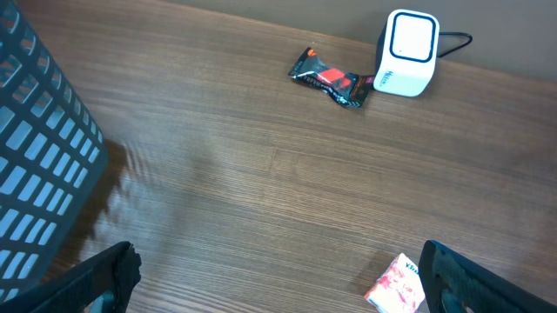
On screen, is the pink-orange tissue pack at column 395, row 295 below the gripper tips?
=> Yes.
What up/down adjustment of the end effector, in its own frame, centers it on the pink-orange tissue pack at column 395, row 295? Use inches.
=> It's 8.9 inches down in the gripper's frame.
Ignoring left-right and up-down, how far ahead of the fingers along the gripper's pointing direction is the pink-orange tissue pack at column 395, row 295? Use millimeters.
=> 160 millimeters in the pointing direction.
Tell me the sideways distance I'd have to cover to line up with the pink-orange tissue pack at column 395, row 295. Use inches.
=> 5.5 inches to the right, roughly.
